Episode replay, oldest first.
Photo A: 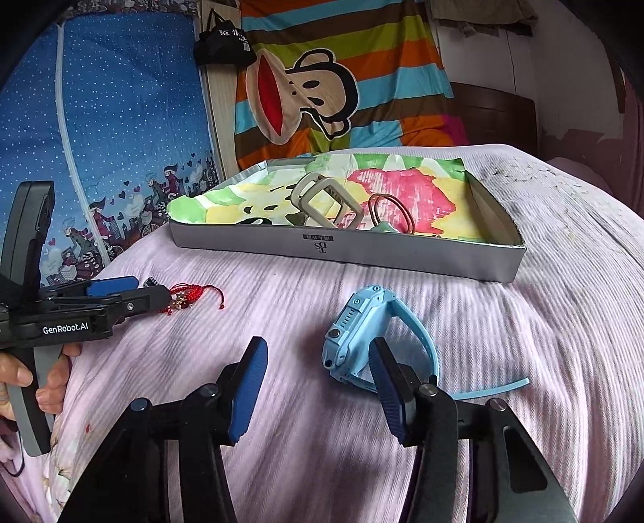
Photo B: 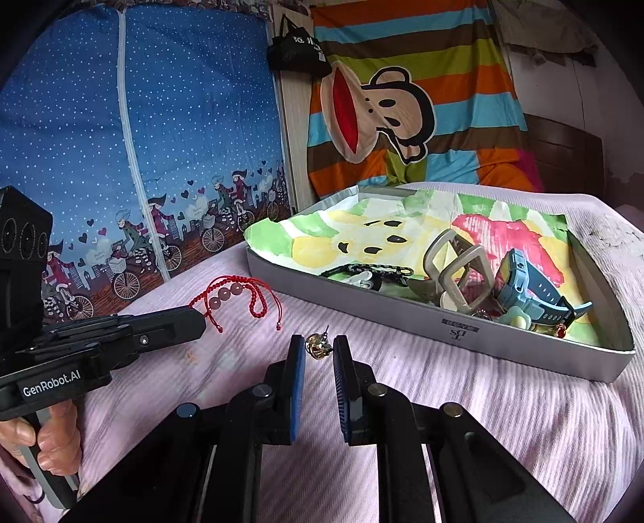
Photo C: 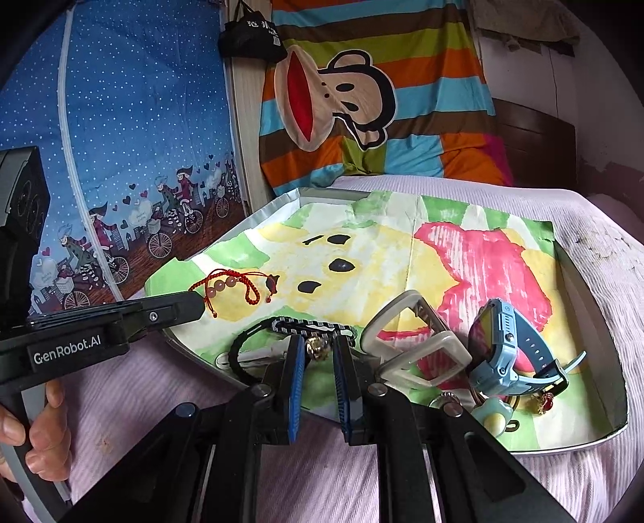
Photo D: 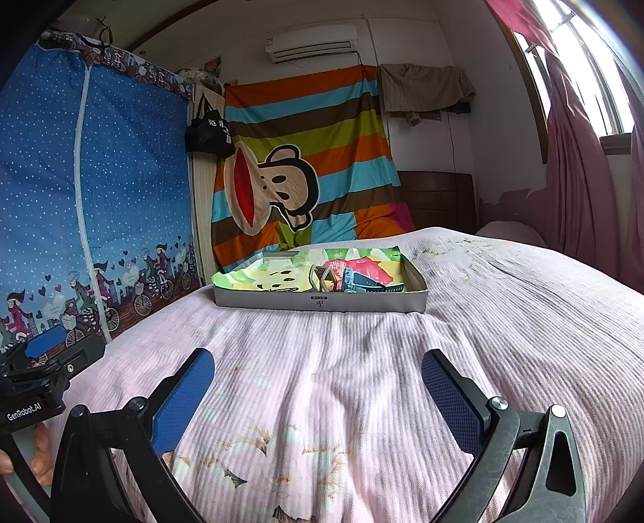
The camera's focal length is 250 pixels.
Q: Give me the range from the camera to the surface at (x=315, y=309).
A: 14.5 in
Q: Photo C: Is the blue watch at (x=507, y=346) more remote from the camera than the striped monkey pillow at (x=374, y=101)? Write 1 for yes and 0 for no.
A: 0
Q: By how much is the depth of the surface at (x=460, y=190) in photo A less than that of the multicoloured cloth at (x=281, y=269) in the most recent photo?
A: 11.1 in
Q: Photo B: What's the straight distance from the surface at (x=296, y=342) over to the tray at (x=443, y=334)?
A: 3.7 in
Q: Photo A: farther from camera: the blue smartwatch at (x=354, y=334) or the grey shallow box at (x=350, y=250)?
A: the grey shallow box
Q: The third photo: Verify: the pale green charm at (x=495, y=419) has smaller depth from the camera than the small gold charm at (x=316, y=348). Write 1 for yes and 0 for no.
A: 1
